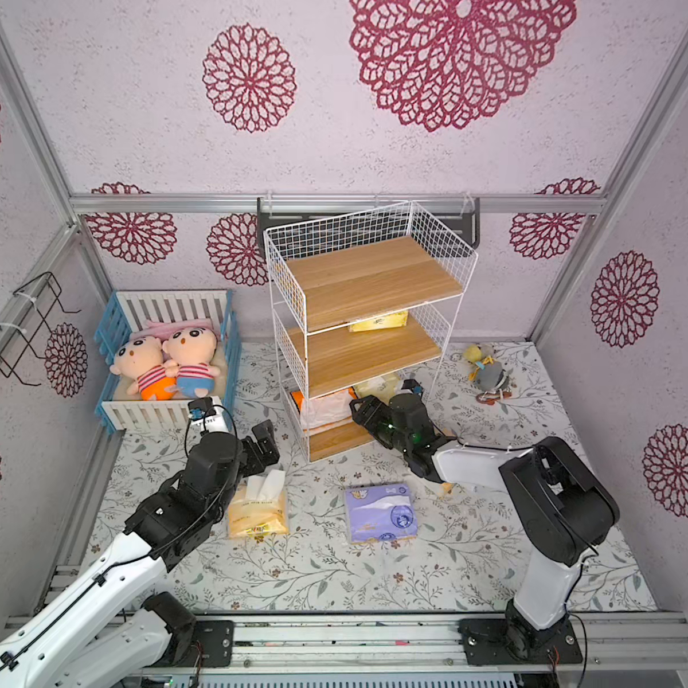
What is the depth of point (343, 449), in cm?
100.8
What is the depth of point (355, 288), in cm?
75.0
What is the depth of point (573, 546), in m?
0.48
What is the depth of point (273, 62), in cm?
76.4
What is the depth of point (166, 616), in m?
0.65
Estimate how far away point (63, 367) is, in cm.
96.6
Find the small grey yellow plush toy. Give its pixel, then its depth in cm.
(488, 375), 108.6 cm
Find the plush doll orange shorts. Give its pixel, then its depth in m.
(142, 360), 1.020 m
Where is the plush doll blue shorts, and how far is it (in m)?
(193, 351), 1.009 m
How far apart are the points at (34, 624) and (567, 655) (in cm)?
82.1
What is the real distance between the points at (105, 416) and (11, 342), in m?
0.30
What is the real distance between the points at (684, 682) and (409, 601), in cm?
46.5
